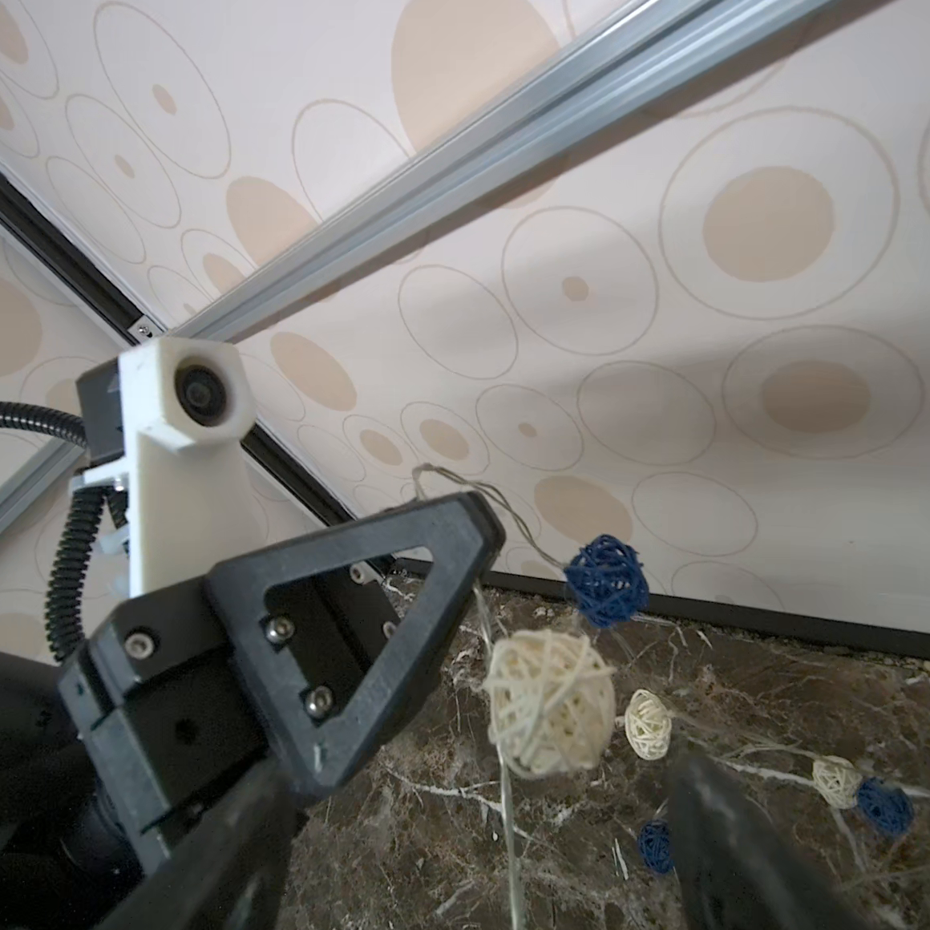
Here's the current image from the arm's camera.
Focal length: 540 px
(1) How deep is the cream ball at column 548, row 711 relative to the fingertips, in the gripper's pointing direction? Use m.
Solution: Around 0.020 meters forward.
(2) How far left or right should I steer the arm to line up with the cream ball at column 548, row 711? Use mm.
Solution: Close to 14 millimeters to the right.
